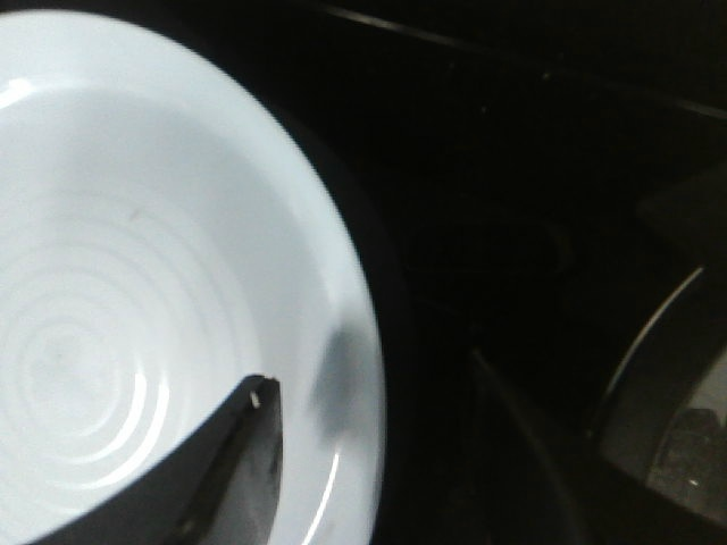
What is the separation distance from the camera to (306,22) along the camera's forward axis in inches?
5.81

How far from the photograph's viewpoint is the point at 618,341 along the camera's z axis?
0.408 feet

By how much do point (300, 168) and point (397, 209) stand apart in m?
0.03

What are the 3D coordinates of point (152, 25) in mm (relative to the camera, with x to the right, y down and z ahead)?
(-58, -66, 158)

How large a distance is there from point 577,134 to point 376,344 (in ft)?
0.22

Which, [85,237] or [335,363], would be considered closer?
[335,363]

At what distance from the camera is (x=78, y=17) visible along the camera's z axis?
134mm

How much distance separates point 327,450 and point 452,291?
0.05 meters

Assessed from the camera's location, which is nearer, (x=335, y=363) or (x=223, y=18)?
(x=335, y=363)

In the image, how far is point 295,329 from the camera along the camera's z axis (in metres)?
0.13

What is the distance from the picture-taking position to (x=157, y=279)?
148 millimetres

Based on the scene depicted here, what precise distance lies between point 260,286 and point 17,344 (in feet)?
0.25

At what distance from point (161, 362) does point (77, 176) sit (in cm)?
5.4

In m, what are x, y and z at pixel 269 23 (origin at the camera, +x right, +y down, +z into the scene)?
(-0.024, -0.063, 0.150)

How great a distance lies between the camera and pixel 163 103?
0.436 feet

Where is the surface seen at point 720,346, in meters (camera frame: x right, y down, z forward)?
(0.072, 0.018, 0.113)

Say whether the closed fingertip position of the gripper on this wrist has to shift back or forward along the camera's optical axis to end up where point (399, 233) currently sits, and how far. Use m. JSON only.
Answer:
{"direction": "forward", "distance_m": 0.025}

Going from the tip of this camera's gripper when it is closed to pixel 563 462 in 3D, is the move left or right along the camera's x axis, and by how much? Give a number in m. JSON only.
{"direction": "right", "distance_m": 0.025}

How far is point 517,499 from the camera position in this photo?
7.2 cm

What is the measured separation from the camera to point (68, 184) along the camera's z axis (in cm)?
15.1

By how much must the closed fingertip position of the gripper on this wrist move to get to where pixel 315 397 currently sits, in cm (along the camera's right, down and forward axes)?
(-1.3, 0.0, 1.1)

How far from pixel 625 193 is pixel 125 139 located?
121 mm

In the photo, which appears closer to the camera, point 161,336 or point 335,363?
point 335,363

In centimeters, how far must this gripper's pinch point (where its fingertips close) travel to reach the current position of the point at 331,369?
1.4

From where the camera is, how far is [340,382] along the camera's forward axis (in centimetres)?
12.3
